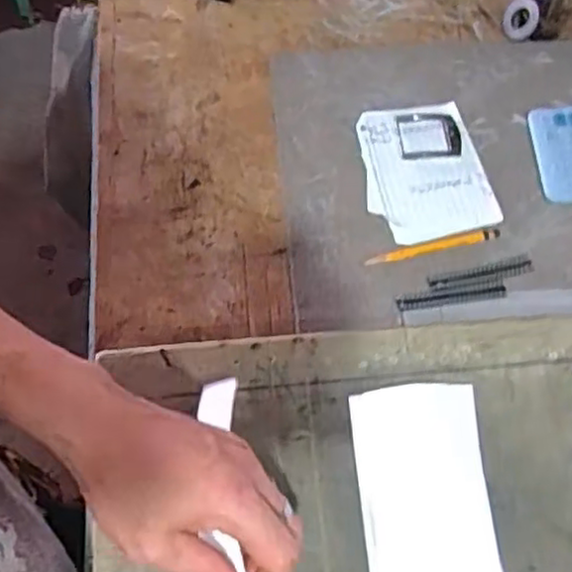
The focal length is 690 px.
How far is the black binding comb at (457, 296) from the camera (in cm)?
55.8
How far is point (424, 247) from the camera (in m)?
0.573
